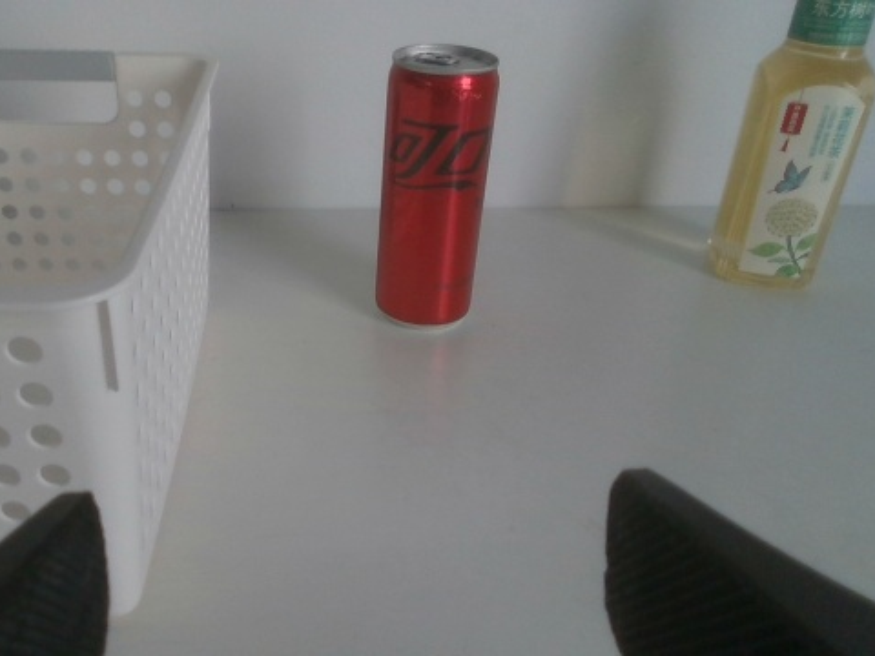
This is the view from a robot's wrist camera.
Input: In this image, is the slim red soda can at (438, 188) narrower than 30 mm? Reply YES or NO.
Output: NO
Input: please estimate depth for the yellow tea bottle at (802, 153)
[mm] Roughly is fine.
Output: 480
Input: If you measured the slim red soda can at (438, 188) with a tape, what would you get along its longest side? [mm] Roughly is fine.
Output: 151
